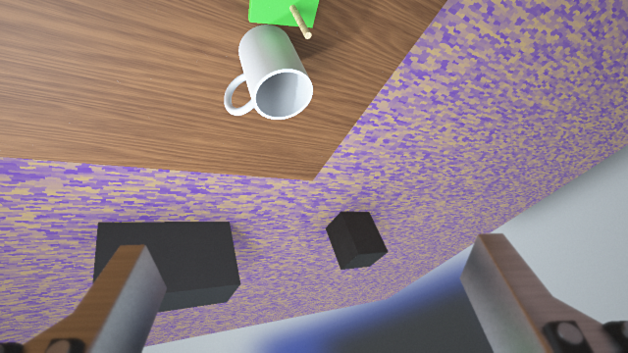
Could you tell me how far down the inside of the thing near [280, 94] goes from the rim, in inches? 4
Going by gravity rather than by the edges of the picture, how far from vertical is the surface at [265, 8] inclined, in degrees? 90
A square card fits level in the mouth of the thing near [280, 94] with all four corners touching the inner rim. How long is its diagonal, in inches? 3
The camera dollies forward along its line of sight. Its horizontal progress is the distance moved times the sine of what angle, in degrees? 56
